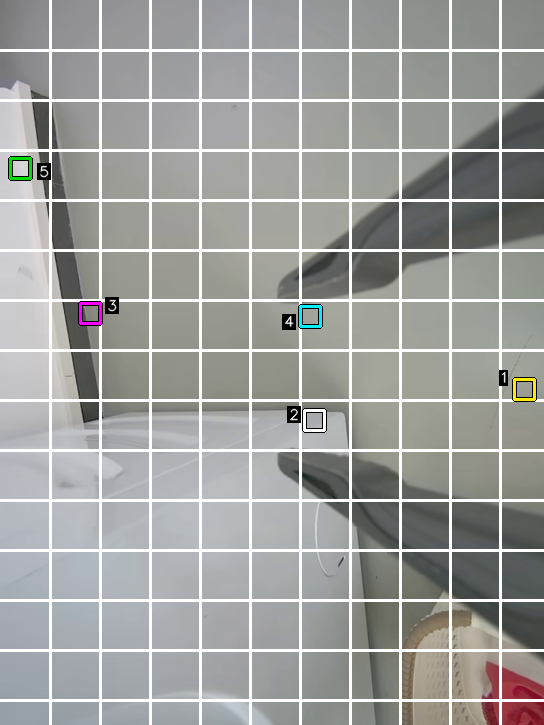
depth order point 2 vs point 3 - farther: Point 3.
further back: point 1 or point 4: Point 4.
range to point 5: 28.7 inches.
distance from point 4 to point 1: 10.3 inches.
